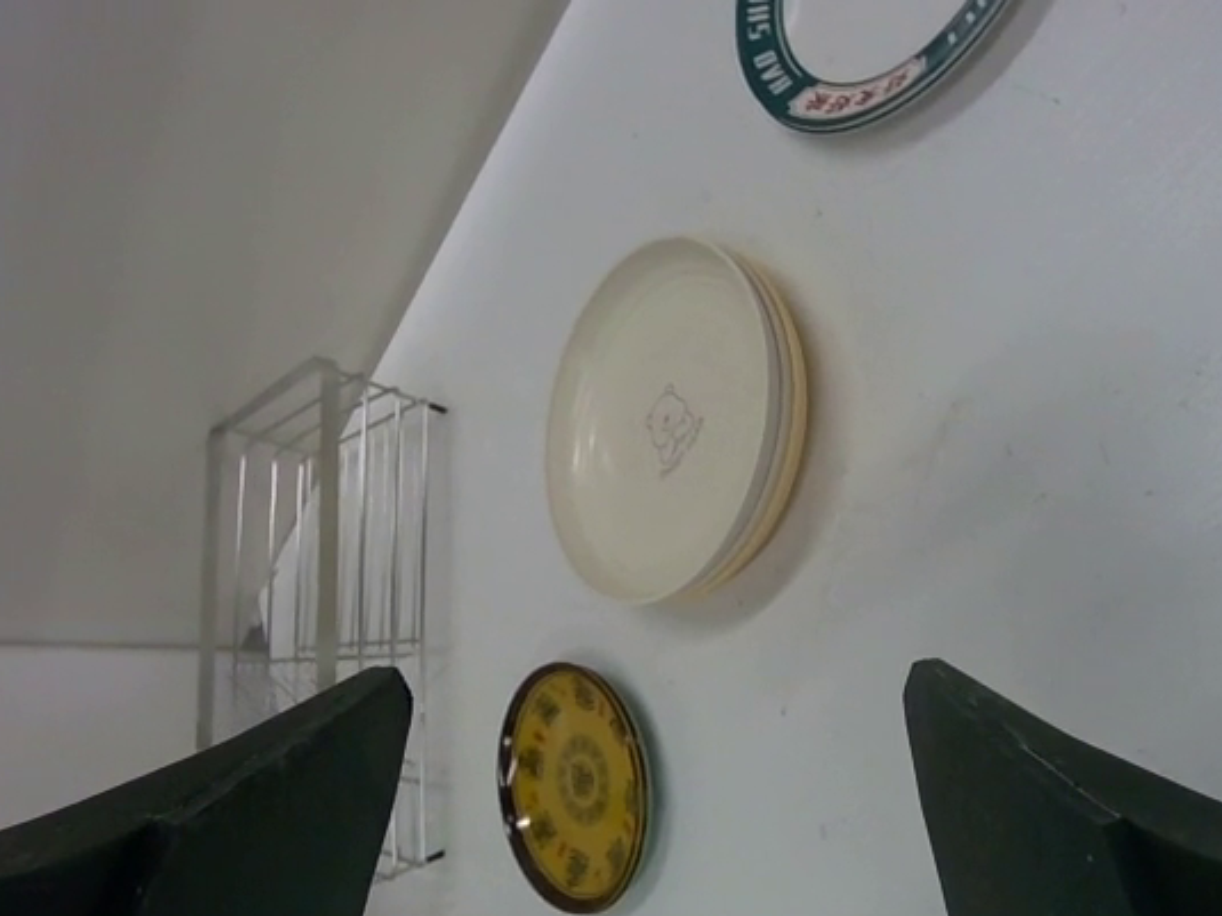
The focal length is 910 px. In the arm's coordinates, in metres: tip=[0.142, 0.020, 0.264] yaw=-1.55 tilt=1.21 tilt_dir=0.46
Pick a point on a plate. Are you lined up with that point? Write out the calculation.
Plate: at (572, 752)
Going straight down, the gripper lands at: (1211, 666)
Error right in the picture ≈ -0.369 m
Error up in the picture ≈ -0.046 m
Picture right, in the arm's axes = (cos(yaw), sin(yaw)) = (cos(-1.55), sin(-1.55)) = (0.021, -1.000)
Picture up, in the arm's axes = (-sin(yaw), cos(yaw)) = (1.000, 0.021)
Move = error right · picture right + error up · picture up = -0.369 · (0.021, -1.000) + (-0.046) · (1.000, 0.021) = (-0.054, 0.368) m
Goal = tip + move = (0.142, 0.020) + (-0.054, 0.368) = (0.088, 0.388) m
Length of the move = √((-0.054)² + 0.368²) = 0.372 m
Lined up (within 0.02 m)? 0.372 ≥ 0.02, so no
